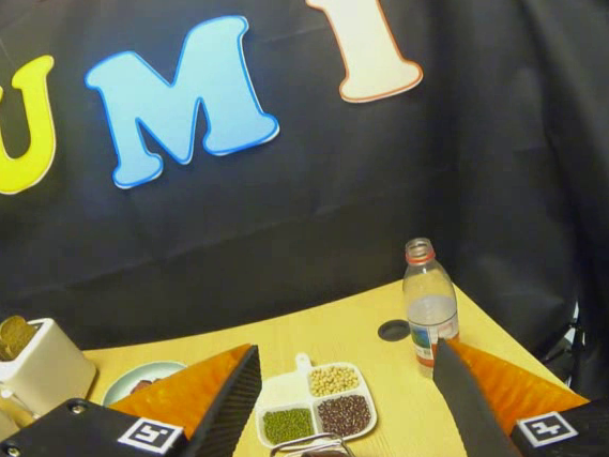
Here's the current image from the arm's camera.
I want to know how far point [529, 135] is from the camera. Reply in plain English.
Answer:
The distance from the camera to point [529, 135] is 0.553 meters.
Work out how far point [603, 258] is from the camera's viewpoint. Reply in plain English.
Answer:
The scene depth at point [603, 258] is 0.493 meters.
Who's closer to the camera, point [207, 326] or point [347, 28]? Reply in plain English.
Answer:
Weighing point [207, 326] against point [347, 28] for camera distance, the nearer is point [347, 28].
